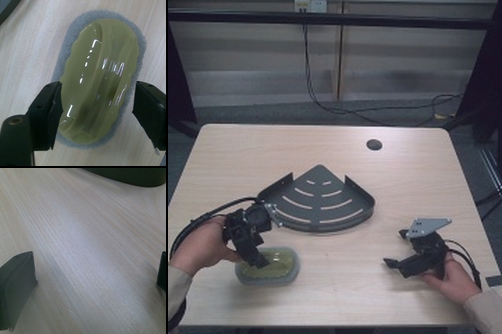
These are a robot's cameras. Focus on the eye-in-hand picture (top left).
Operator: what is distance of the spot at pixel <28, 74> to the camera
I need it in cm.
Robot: 16.0 cm
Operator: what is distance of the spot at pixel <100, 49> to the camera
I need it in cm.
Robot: 10.6 cm
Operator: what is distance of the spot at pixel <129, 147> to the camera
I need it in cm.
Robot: 18.2 cm
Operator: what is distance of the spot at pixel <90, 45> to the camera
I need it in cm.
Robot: 11.1 cm
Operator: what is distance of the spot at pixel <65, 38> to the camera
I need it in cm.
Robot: 15.9 cm
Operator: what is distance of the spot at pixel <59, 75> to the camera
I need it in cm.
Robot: 16.3 cm
